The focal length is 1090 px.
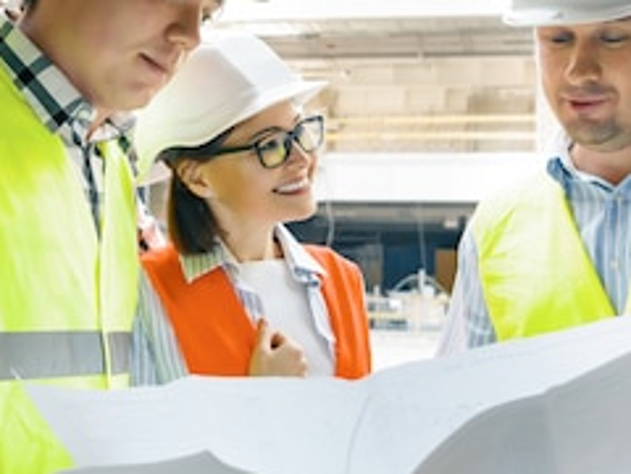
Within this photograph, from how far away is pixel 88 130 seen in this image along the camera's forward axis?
1.22 metres

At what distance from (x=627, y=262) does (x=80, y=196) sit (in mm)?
606

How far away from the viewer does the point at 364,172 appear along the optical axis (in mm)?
6614

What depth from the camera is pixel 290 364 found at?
4.55ft

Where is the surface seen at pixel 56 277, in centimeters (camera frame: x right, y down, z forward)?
(-26, 4, 110)

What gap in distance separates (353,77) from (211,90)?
26.3 ft

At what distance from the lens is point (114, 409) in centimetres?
82

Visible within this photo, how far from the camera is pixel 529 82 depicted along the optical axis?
8936 millimetres

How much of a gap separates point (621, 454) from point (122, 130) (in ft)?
2.45

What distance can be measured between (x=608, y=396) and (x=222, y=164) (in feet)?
3.22

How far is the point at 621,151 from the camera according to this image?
123 centimetres

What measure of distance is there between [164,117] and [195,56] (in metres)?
0.10

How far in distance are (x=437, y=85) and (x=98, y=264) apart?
9067 mm

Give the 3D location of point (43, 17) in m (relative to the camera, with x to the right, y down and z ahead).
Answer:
(-0.29, -0.24, 1.19)

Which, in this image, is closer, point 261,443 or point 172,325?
point 261,443

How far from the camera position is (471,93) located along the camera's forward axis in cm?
1090

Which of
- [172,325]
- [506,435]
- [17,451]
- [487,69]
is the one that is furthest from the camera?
[487,69]

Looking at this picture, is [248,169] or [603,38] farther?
[248,169]

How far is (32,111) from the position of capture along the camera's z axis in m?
1.15

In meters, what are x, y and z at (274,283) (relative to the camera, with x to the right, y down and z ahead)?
(-0.06, 0.07, 1.59)

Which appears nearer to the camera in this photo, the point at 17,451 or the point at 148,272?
the point at 17,451

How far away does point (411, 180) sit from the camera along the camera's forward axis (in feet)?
20.1

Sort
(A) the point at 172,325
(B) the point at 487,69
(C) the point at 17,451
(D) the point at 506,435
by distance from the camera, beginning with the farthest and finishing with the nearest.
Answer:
(B) the point at 487,69, (A) the point at 172,325, (C) the point at 17,451, (D) the point at 506,435
